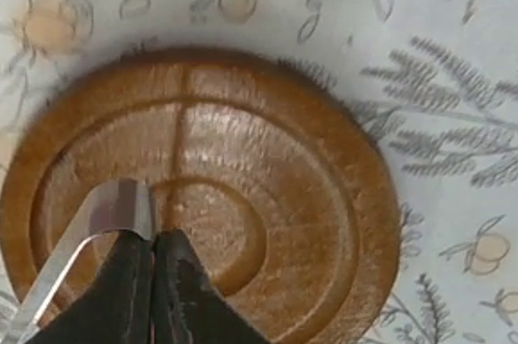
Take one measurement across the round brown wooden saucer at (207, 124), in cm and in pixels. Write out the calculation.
Real span ≈ 10.3 cm
Edge pixels: (21, 146), (398, 243)
Span in the image = √((398 - 21)² + (243 - 146)²) = 389 px
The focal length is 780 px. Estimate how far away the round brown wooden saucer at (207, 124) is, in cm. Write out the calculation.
Distance = focal length × real span / span in the image = 780 × 10.3 / 389 = 20.7 cm
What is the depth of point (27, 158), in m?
0.207
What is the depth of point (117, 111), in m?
0.200
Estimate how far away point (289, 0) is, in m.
0.190
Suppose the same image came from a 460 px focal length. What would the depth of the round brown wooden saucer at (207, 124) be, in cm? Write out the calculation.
Distance = focal length × real span / span in the image = 460 × 10.3 / 389 = 12.2 cm
